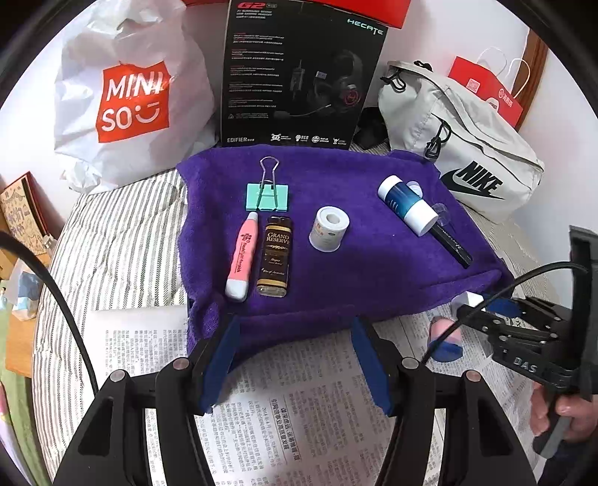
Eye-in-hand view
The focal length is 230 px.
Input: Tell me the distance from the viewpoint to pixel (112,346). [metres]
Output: Depth: 0.125 metres.
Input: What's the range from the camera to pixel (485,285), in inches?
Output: 7.3 inches, roughly.
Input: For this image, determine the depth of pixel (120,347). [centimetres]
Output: That's 12.7 centimetres.
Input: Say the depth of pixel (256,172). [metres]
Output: Its depth is about 0.250 metres.
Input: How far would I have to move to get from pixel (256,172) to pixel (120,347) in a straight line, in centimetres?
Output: Approximately 22.5 centimetres.
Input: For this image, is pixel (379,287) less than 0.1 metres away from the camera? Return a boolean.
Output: false
